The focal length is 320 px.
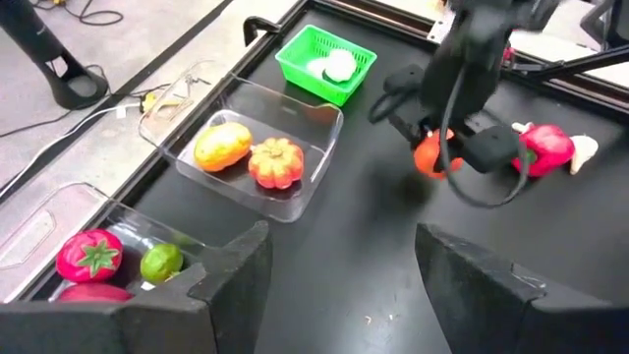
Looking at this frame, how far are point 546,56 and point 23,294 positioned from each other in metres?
0.982

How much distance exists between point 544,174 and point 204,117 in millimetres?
579

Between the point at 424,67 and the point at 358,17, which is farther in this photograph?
the point at 358,17

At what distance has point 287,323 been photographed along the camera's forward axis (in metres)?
0.415

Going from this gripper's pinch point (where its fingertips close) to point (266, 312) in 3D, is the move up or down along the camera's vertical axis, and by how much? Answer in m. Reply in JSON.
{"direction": "down", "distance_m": 0.156}

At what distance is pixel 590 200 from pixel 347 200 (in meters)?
0.398

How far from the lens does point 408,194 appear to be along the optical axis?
50.9 cm

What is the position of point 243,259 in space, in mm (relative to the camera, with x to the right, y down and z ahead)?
(-18, 19, 76)

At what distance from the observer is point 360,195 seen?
506 mm

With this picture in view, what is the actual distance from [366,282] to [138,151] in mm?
1464

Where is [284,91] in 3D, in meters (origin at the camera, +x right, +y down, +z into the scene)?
(-0.063, -0.169, 0.608)

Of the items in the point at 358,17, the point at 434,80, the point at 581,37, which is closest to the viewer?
the point at 434,80

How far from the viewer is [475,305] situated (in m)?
0.072

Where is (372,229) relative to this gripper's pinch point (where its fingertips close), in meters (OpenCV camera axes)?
(0.074, 0.055, 0.370)

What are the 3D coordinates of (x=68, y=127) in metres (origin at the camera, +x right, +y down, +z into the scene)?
(-1.260, -0.267, 1.593)

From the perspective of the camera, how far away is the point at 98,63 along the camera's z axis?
1.821 metres

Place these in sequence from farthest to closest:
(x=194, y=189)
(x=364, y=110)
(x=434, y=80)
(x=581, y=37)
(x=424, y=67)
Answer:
(x=581, y=37), (x=424, y=67), (x=364, y=110), (x=194, y=189), (x=434, y=80)

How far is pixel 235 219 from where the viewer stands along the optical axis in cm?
48.1

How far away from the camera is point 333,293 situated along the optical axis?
0.434 m

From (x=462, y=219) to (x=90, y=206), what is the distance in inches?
21.28

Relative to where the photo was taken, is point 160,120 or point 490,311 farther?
point 160,120

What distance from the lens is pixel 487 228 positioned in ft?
1.591

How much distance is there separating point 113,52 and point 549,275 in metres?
2.272

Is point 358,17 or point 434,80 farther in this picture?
point 358,17

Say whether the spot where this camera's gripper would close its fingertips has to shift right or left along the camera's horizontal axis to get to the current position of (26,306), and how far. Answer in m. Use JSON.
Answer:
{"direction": "left", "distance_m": 0.042}

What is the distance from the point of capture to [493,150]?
1.137ft

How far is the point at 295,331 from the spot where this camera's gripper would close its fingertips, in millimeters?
351
